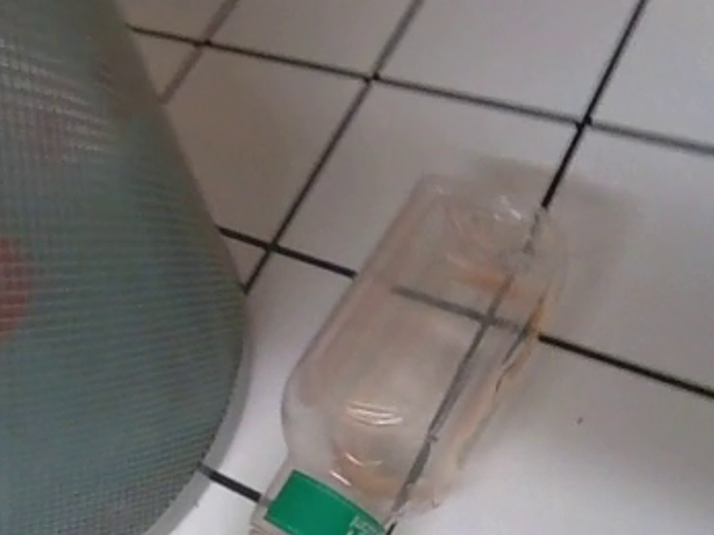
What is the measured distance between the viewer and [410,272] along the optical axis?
1.011 feet

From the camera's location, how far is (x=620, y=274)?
321 mm

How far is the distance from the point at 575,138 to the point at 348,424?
0.572 ft

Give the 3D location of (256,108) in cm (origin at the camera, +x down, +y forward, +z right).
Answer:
(-7.7, 40.4, -5.0)

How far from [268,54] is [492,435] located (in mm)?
230

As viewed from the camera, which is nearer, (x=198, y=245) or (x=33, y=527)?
(x=33, y=527)

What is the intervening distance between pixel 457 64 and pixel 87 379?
24.8 centimetres

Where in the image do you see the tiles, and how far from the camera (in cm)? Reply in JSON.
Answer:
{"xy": [630, 241], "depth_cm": 32.8}

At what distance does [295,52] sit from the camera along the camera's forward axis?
41.9 centimetres

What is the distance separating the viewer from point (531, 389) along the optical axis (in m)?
0.303

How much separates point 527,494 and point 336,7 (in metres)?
0.267

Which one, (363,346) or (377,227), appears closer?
(363,346)

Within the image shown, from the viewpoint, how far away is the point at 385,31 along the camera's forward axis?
415 millimetres

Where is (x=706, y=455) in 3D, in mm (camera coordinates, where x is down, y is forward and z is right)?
(63, 280, 116)

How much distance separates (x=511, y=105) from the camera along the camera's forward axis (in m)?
0.375

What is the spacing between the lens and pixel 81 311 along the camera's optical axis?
0.201 metres

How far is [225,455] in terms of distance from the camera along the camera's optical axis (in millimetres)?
307

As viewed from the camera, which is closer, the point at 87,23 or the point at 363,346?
the point at 87,23
